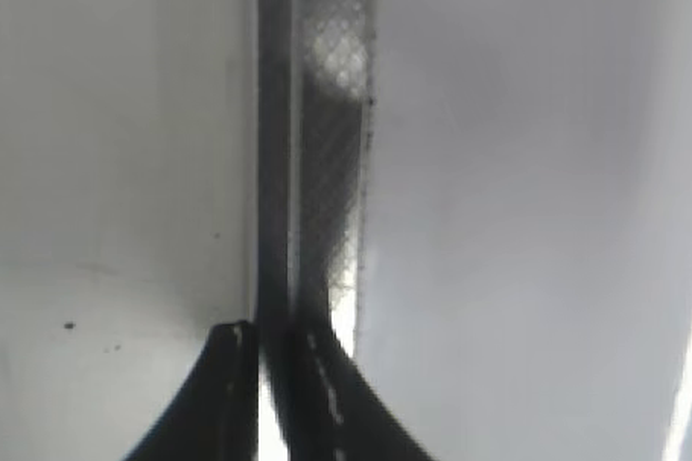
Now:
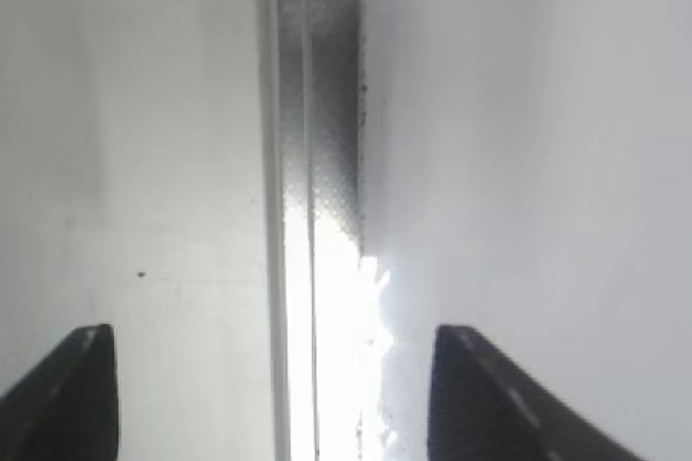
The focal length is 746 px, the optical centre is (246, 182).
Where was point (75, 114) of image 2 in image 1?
out of view
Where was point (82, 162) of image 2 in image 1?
out of view
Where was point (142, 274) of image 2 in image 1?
[70, 325]
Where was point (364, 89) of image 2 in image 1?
[371, 104]
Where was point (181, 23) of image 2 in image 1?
[127, 4]
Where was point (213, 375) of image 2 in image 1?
hidden
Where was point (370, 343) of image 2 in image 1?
hidden
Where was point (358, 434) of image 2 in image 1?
out of view
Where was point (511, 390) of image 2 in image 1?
on the gripper
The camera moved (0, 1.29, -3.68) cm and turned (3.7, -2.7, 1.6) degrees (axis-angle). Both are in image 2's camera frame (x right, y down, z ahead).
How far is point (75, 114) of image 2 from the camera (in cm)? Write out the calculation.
Same point in image 1: out of view, so can't triangulate
Estimated depth ≈ 15.2 cm
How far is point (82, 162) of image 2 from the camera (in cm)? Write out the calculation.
Same point in image 1: out of view, so can't triangulate
Estimated depth ≈ 15.5 cm
